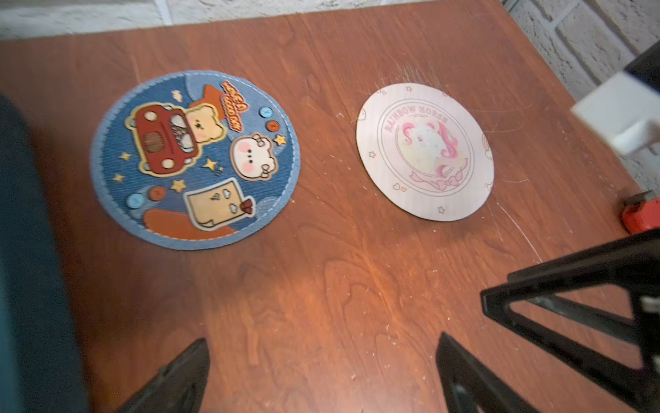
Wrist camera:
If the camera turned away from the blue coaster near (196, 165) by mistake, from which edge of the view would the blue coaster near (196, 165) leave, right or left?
Left
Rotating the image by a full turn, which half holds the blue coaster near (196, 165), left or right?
Left
